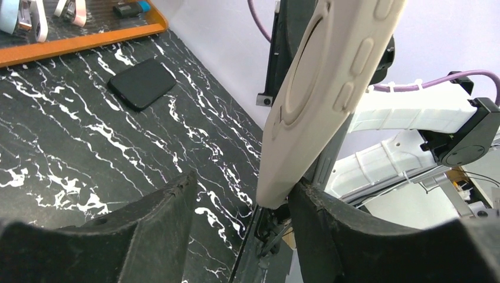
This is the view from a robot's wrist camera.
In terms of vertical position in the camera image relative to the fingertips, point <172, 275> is further down.
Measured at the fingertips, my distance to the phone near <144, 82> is 429 millimetres.
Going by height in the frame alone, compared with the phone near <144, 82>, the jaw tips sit lower.
